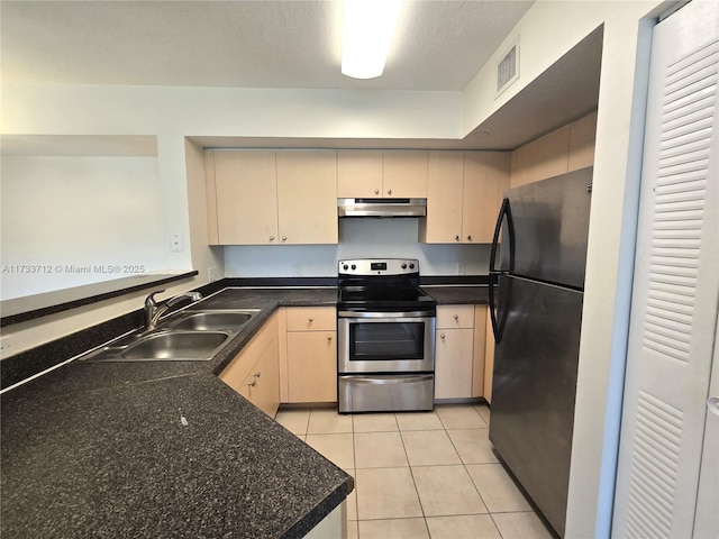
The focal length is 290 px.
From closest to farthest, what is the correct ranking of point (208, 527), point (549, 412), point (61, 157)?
point (208, 527), point (549, 412), point (61, 157)

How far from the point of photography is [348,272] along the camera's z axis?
106 inches

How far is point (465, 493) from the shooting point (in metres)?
1.61

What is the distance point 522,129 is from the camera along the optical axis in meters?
2.01

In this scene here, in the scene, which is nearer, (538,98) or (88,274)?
(538,98)

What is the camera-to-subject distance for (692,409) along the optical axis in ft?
2.50

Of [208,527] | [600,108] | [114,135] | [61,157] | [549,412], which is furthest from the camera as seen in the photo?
[61,157]

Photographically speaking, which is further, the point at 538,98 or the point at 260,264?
the point at 260,264

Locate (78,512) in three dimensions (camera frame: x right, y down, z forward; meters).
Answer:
(-0.50, 0.43, 0.51)

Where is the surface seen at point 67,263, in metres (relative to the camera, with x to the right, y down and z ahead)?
(-2.82, -0.06, 2.81)

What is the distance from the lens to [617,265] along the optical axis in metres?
0.92

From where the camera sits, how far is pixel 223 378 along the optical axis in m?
1.26

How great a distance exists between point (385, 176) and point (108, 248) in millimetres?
2724

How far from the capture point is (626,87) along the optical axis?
2.90 feet

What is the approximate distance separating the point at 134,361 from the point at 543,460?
6.17 feet

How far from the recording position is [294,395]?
235 centimetres

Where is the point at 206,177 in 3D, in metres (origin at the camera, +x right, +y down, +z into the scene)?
(-1.27, -0.76, 2.41)

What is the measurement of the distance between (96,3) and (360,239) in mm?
2105

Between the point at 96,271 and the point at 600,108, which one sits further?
the point at 96,271

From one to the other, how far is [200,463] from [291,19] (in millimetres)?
1813

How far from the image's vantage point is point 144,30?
149 centimetres

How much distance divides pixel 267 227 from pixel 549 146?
2185 mm

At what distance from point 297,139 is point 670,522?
256 centimetres
